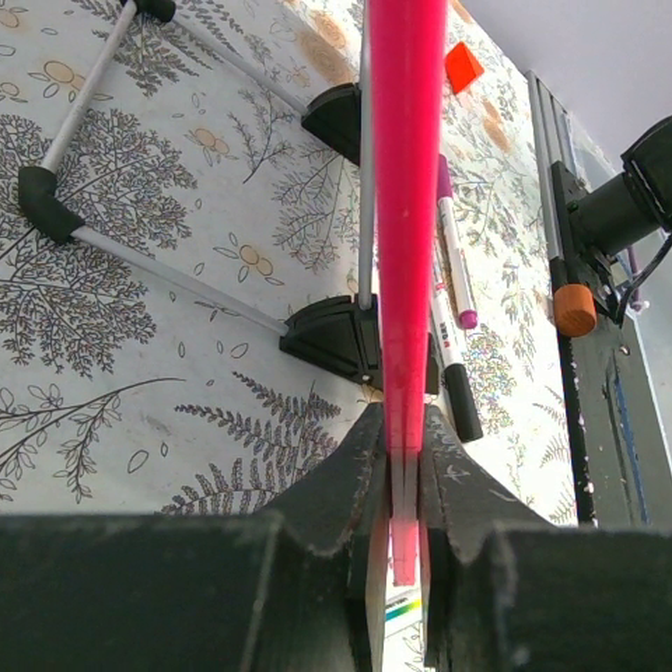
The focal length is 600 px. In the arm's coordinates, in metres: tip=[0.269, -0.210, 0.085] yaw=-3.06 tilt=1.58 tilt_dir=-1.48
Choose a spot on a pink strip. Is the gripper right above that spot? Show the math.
Pink strip: at (406, 34)
Spot straight below the gripper: (240, 517)
Offset right in the picture ~ -0.069 m (measured in the arm's xy plane; from this camera angle, the point appears right of the landing spot)
Offset up in the picture ~ -0.030 m (measured in the arm's xy plane; from this camera angle, the point appears above the landing spot)
Picture right, in the arm's axes = (cos(yaw), sin(yaw)) = (cos(-3.06), sin(-3.06)) = (-0.997, -0.082)
Picture up, in the arm's axes = (-sin(yaw), cos(yaw)) = (0.082, -0.997)
Move = offset right * picture right + offset up * picture up = -0.069 * (-0.997, -0.082) + (-0.030) * (0.082, -0.997) = (0.066, 0.036) m
Goal = tip + move = (0.269, -0.210) + (0.066, 0.036) = (0.335, -0.174) m
Distance to move = sqrt(0.066**2 + 0.036**2) = 0.075 m
Lined up (within 0.02 m)? 0.075 >= 0.02, so no
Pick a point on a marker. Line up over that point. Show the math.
Marker: at (464, 297)
Spot straight below the gripper: (240, 517)
Offset right in the picture ~ 0.108 m
Offset up in the picture ~ 0.169 m
Picture right, in the arm's axes = (cos(yaw), sin(yaw)) = (cos(-3.06), sin(-3.06)) = (-0.997, -0.082)
Picture up, in the arm's axes = (-sin(yaw), cos(yaw)) = (0.082, -0.997)
Move = offset right * picture right + offset up * picture up = 0.108 * (-0.997, -0.082) + 0.169 * (0.082, -0.997) = (-0.094, -0.177) m
Goal = tip + move = (0.269, -0.210) + (-0.094, -0.177) = (0.175, -0.387) m
Distance to move = sqrt((-0.094)**2 + (-0.177)**2) = 0.200 m
Already lined up (within 0.02 m)? 0.200 >= 0.02, so no
